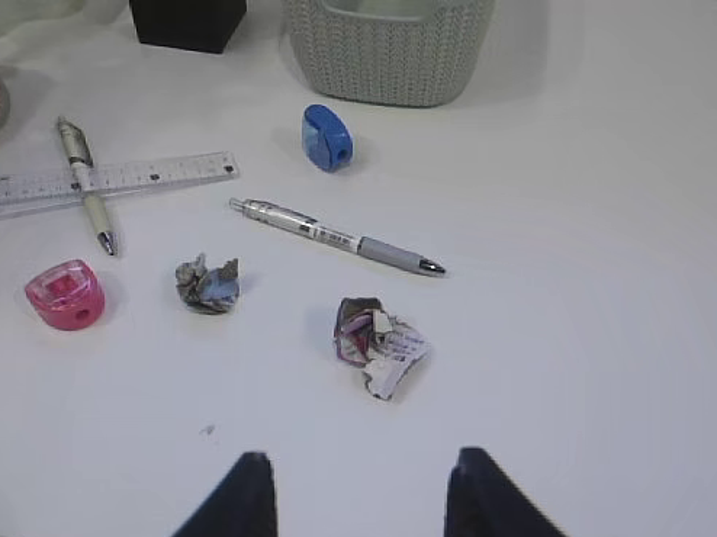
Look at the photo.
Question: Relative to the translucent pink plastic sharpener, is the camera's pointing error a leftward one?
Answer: No

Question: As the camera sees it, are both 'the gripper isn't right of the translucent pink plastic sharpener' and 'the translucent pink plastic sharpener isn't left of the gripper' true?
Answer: No

